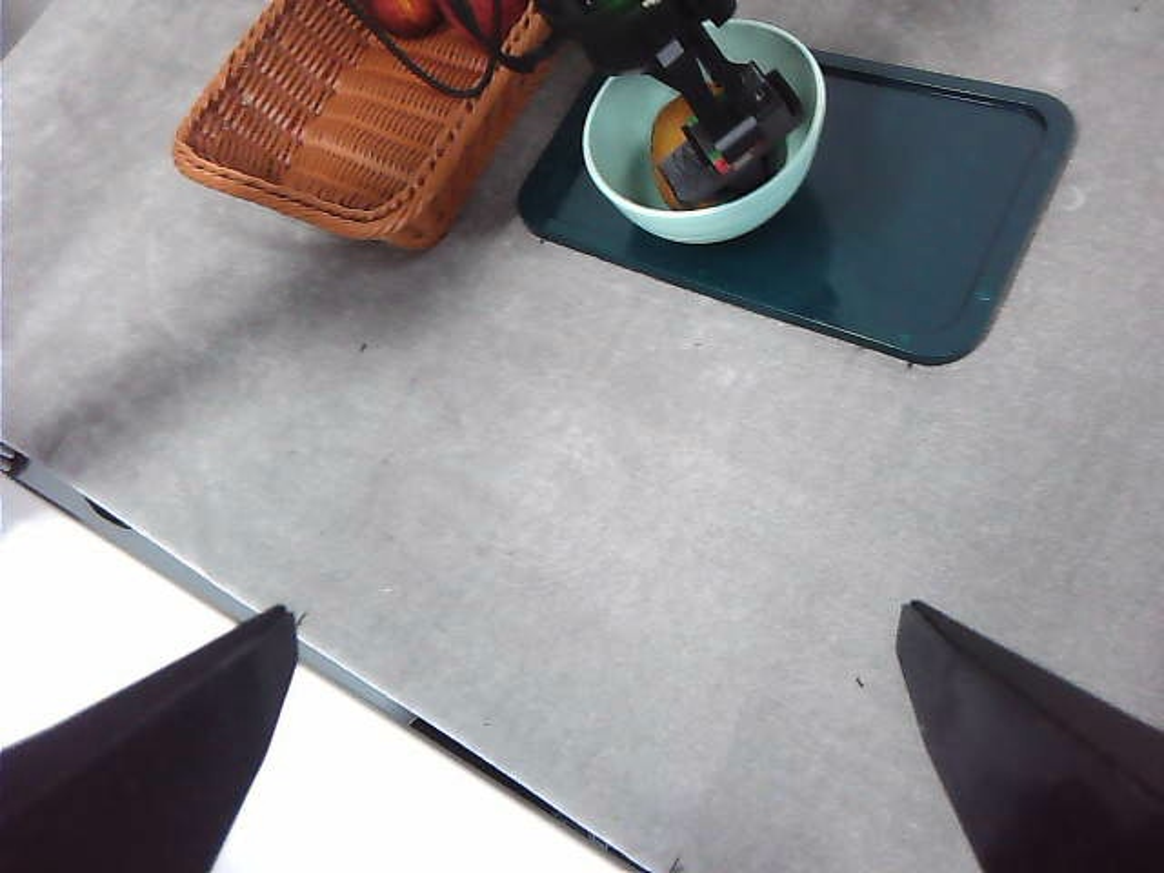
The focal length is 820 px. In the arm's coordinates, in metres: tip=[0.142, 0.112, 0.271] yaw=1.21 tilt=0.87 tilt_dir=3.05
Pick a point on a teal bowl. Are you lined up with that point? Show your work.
Teal bowl: at (621, 119)
Where the gripper would land, going straight down: (780, 764)
Error right in the picture ~ -0.047 m
Error up in the picture ~ 0.311 m
Picture right, in the arm's axes = (cos(yaw), sin(yaw)) = (cos(1.21), sin(1.21)) = (0.353, 0.936)
Picture up, in the arm's axes = (-sin(yaw), cos(yaw)) = (-0.936, 0.353)
Move = error right * picture right + error up * picture up = -0.047 * (0.353, 0.936) + 0.311 * (-0.936, 0.353) = (-0.308, 0.066) m
Goal = tip + move = (0.142, 0.112) + (-0.308, 0.066) = (-0.166, 0.178) m
Length of the move = sqrt((-0.308)**2 + 0.066**2) = 0.315 m
Lined up (within 0.02 m)? 0.315 >= 0.02, so no
